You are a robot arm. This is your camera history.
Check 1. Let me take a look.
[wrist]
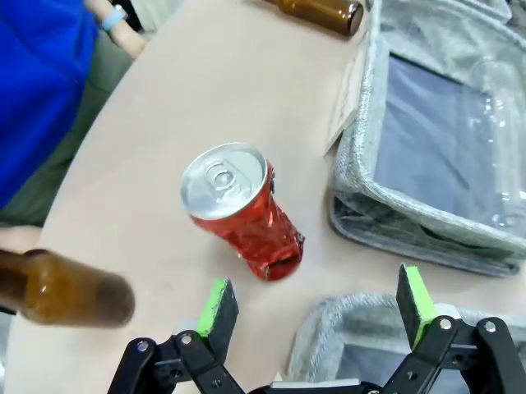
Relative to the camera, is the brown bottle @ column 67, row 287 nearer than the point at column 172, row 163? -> yes
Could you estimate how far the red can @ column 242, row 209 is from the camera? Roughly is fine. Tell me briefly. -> About 146 millimetres.
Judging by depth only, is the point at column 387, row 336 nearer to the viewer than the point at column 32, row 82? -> yes
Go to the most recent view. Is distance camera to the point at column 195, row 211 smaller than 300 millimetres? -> yes
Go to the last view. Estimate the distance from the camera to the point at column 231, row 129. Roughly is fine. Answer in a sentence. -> I'd say 316 millimetres.
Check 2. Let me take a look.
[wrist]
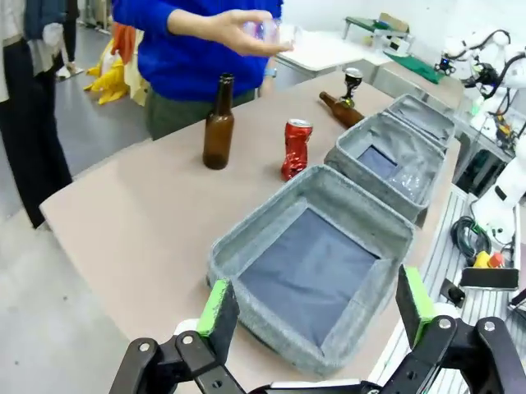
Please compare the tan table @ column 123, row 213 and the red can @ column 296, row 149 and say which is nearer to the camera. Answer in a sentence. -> The tan table is in front.
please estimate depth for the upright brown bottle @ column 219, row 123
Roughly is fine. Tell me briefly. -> Maybe 517 millimetres.
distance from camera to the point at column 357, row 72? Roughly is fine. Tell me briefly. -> Approximately 858 millimetres.
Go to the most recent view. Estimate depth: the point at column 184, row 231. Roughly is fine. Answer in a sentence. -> Its depth is about 480 millimetres.
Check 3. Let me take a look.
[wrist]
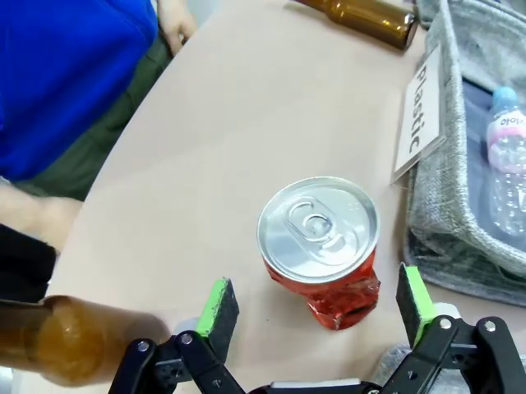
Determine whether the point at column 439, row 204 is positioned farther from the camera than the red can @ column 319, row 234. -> yes
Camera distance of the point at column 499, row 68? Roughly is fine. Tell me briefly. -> Maybe 249 millimetres.
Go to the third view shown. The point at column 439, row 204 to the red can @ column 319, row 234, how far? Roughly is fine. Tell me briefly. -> Close to 90 millimetres.
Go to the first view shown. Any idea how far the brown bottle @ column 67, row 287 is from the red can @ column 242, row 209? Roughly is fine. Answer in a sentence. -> It comes to 133 millimetres.
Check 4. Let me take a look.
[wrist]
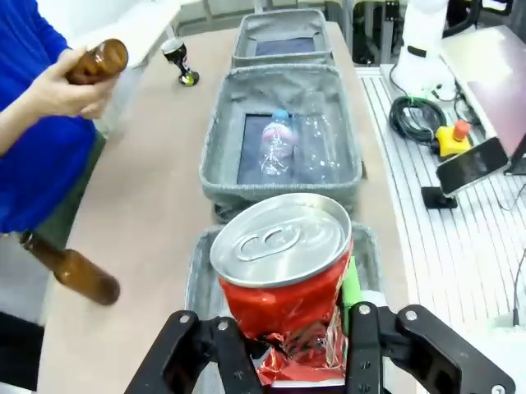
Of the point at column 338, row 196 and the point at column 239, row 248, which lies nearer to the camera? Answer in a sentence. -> It looks like the point at column 239, row 248 is nearer.
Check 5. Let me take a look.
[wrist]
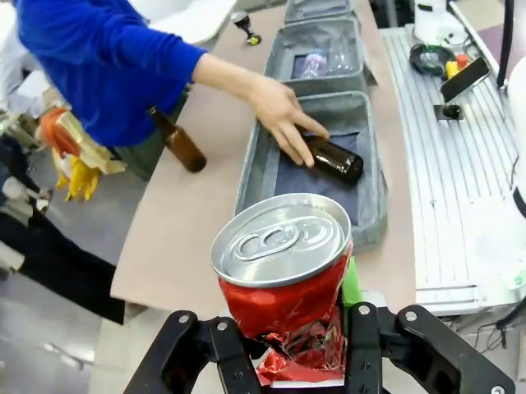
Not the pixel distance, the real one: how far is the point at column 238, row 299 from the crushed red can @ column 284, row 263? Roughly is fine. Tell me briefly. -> roughly 20 millimetres
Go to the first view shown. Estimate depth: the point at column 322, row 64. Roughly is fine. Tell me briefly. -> Looks like 342 millimetres.
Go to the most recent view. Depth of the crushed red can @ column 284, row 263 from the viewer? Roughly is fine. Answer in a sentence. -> Its depth is about 98 millimetres.
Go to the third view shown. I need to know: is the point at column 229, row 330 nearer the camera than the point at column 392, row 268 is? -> yes
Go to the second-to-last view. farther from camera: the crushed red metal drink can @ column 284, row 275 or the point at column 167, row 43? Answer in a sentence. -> The point at column 167, row 43 is farther.
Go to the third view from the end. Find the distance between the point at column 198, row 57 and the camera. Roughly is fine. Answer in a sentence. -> I'd say 360 millimetres.
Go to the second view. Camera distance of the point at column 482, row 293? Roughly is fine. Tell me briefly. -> 663 millimetres, roughly.
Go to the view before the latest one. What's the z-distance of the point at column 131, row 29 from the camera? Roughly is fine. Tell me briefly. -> 1079 millimetres.
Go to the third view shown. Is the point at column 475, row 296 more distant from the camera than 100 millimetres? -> yes
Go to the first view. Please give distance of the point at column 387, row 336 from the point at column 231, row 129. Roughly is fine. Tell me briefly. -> Best guess: 254 millimetres.
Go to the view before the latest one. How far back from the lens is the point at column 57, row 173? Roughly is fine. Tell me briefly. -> 545 millimetres from the camera.
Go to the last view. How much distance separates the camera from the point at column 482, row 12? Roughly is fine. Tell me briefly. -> Looks like 743 millimetres.
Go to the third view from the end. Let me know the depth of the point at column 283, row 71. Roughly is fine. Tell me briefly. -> 327 millimetres.
